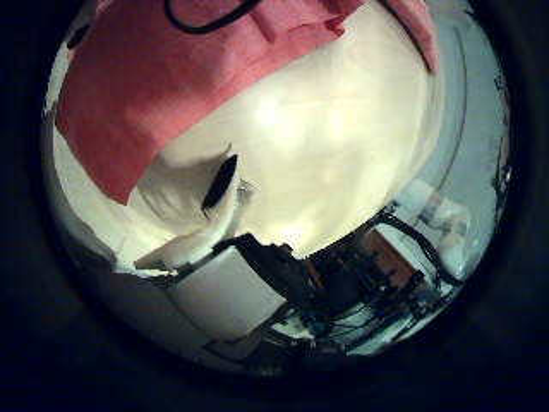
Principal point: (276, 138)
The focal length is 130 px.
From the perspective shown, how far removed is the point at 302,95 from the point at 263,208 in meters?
0.073

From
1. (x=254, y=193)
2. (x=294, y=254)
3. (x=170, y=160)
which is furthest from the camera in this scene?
(x=294, y=254)

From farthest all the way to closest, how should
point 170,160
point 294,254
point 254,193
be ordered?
1. point 294,254
2. point 254,193
3. point 170,160

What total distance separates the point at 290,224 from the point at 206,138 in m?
0.093

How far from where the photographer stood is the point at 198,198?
6.2cm

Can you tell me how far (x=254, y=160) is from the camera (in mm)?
65

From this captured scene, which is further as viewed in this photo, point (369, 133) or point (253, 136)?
point (369, 133)

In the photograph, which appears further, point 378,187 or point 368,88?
point 378,187

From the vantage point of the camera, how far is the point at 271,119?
0.199ft

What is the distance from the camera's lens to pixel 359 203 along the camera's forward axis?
0.426ft

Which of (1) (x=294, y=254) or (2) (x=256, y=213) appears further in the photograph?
(1) (x=294, y=254)

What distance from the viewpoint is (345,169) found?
9.3cm

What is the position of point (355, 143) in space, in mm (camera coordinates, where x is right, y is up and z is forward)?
(59, -3, 87)

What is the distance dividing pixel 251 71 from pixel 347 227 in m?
0.217

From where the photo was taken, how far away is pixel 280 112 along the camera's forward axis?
61 millimetres

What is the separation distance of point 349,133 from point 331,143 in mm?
16

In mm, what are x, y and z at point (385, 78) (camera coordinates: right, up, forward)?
(87, 49, 78)

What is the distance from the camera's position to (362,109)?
0.258ft

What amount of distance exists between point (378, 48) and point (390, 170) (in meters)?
0.151

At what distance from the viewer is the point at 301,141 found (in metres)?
0.070

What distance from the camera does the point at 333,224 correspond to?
12.5cm

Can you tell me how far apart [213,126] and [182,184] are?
1.45 inches

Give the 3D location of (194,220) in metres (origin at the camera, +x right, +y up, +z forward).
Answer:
(-0.053, -0.053, 0.066)
